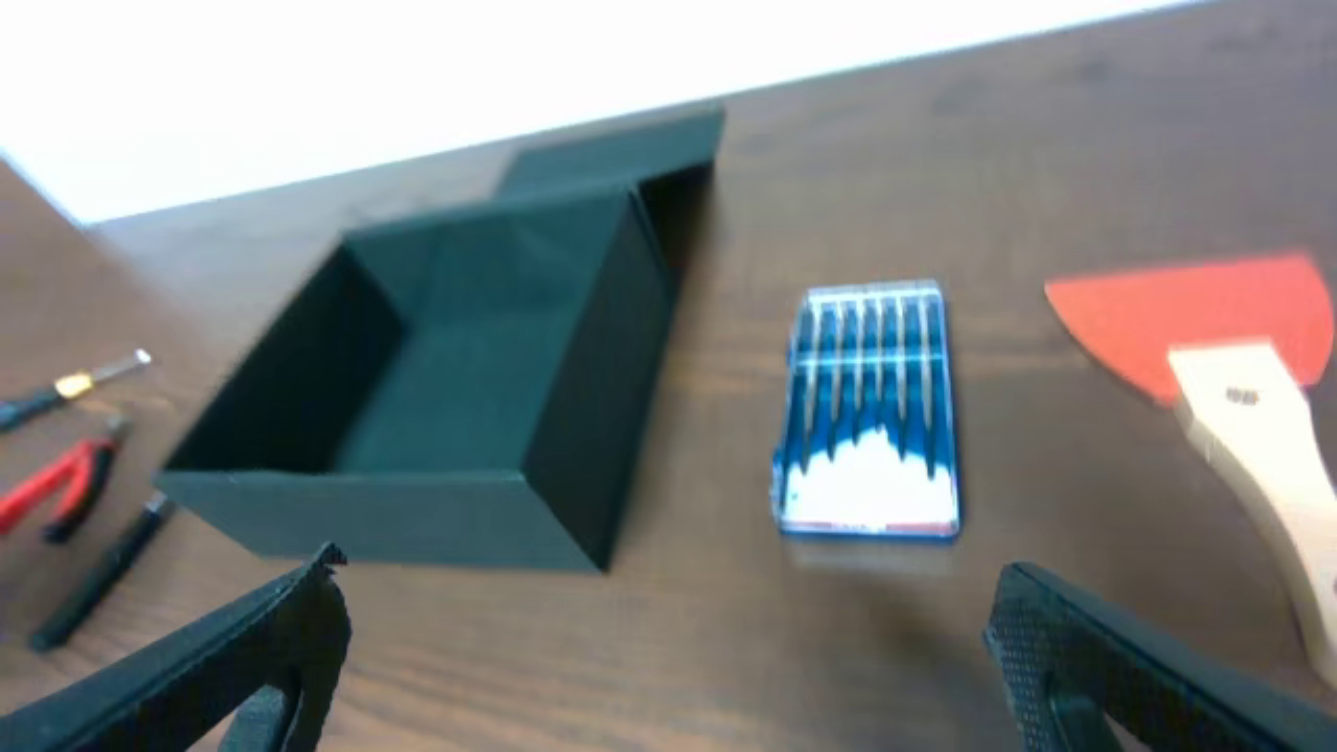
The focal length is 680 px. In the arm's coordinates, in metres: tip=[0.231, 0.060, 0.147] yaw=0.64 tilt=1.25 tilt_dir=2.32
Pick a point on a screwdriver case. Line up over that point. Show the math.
Screwdriver case: at (414, 431)
Where the gripper would land: below the picture
Error right in the picture: about -0.196 m
Error up in the picture: about 0.209 m
Picture right, in the arm's axes = (cos(yaw), sin(yaw)) = (cos(0.64), sin(0.64)) = (0.802, 0.597)
Picture up, in the arm's axes = (-sin(yaw), cos(yaw)) = (-0.597, 0.802)
Move = error right * picture right + error up * picture up = -0.196 * (0.802, 0.597) + 0.209 * (-0.597, 0.802) = (-0.282, 0.051) m
New position = tip + move = (0.231, 0.060) + (-0.282, 0.051) = (-0.051, 0.111) m
Length of the move = sqrt((-0.282)^2 + 0.051^2) = 0.287 m
Lined up already (within 0.02 m)? 0.287 >= 0.02, so no
